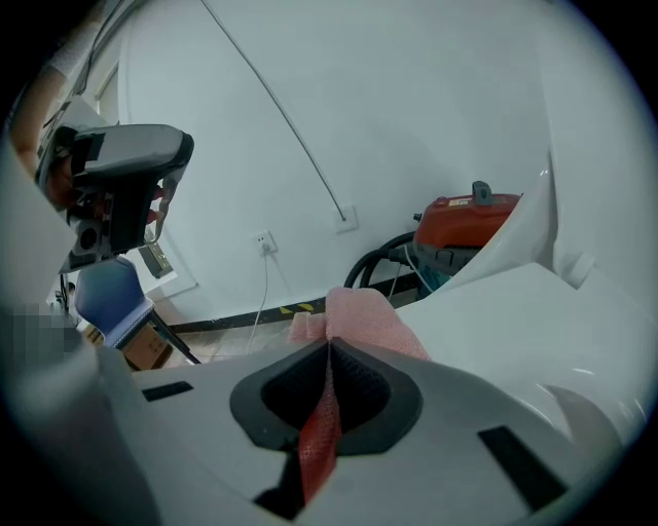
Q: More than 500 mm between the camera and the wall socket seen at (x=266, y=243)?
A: Yes.
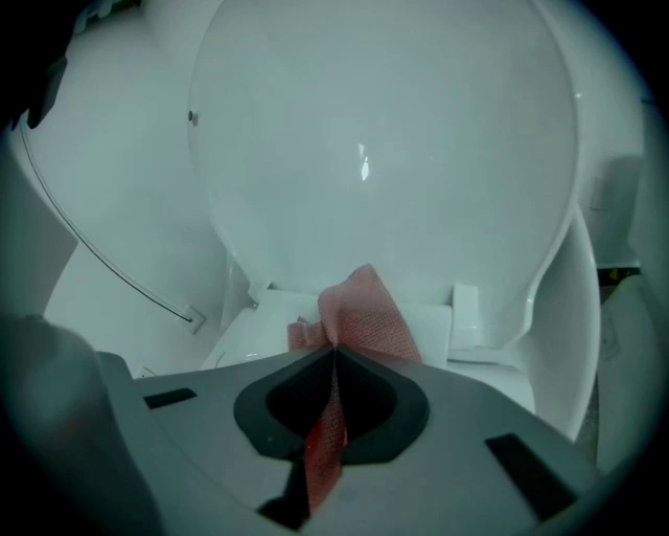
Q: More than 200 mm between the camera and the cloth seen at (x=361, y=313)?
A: No.
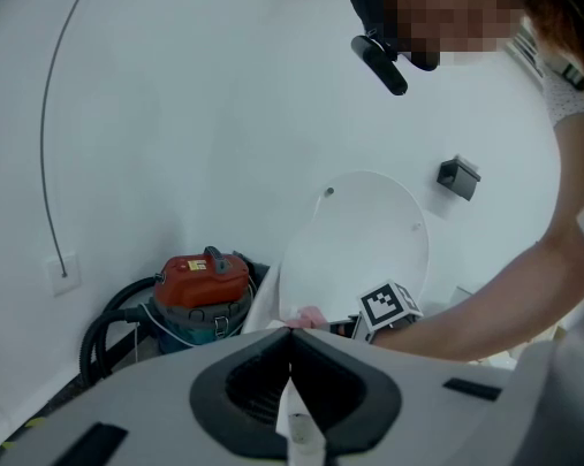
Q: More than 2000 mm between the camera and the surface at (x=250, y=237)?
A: No.
